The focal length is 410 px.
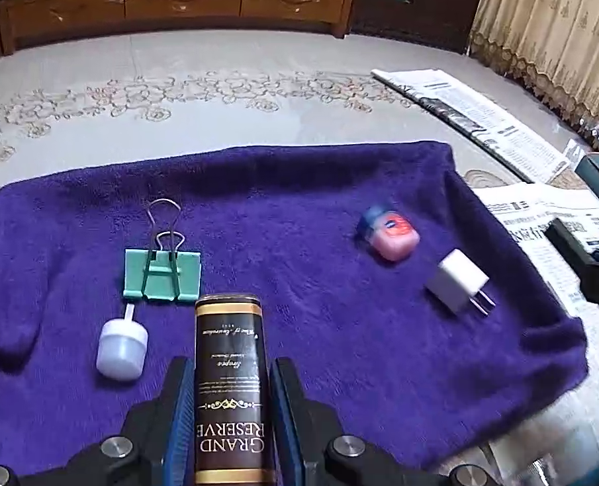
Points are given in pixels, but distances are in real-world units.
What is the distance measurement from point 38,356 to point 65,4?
1890 mm

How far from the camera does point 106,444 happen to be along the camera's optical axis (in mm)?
71

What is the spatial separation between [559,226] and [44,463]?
25.7 cm

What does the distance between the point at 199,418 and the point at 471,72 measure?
103.91 inches

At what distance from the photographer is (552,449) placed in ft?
0.639

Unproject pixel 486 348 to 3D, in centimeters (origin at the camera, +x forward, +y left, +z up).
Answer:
(23.2, -12.0, -6.4)

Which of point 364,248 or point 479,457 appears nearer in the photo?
point 479,457

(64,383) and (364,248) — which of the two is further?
(364,248)

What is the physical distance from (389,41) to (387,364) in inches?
97.60

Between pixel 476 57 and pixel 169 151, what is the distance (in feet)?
9.329

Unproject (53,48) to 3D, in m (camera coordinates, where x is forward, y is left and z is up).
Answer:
(1.473, 1.087, 0.934)

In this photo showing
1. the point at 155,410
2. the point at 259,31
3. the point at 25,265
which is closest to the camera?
the point at 155,410

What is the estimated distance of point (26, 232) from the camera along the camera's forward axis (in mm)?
195

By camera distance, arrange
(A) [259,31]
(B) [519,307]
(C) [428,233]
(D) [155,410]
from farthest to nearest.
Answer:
(A) [259,31] → (C) [428,233] → (B) [519,307] → (D) [155,410]

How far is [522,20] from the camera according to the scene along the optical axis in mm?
2035

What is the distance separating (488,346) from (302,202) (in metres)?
0.161

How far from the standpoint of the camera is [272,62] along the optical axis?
1.602 m

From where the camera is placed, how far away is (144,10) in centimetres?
157.4

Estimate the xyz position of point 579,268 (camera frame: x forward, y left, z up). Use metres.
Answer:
(0.163, -0.137, -0.010)

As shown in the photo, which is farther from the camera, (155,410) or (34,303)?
(34,303)

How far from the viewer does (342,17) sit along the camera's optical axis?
1.975 meters

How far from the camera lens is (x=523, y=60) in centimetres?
216.4

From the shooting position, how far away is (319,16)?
6.315 feet
